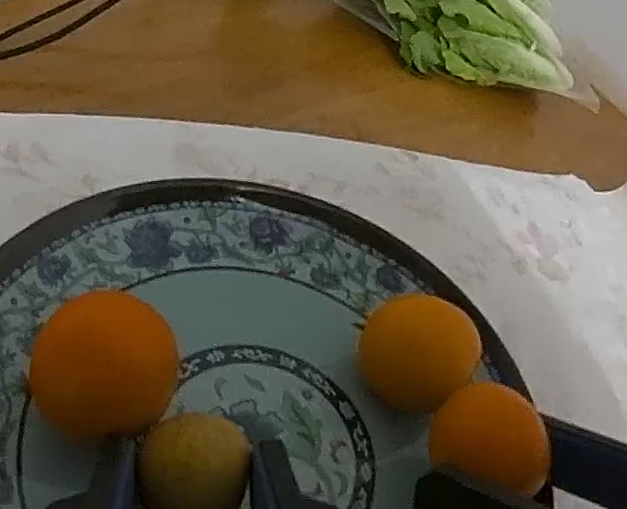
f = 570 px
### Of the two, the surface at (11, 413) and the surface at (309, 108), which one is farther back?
The surface at (309, 108)

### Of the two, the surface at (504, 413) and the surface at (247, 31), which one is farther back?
The surface at (247, 31)

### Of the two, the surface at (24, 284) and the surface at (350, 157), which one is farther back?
The surface at (350, 157)

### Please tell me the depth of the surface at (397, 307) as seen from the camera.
Approximately 158 mm

